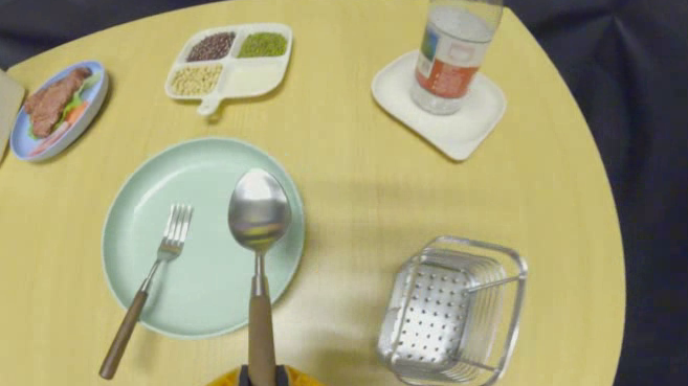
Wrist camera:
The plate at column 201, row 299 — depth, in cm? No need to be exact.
It's about 27 cm away.
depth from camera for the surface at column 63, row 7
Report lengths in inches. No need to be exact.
I'd estimate 17 in.
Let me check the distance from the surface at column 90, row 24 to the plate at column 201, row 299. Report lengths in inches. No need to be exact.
I'd say 30 in.
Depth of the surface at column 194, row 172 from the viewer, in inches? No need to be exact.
The depth is 13 in.
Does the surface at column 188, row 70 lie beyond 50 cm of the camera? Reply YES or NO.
NO
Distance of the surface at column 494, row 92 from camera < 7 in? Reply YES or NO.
NO
